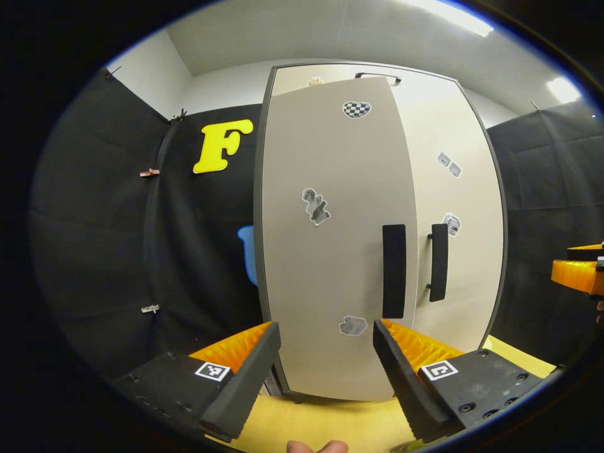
Estimate how far from the lens the surface at [251, 227] is.

33.4 in.

Estimate how far from the lens the cabinet @ [333, 264] is.

10.9 in.

Estimate how far from the lens the surface at [324, 170] is.

11.4 in.

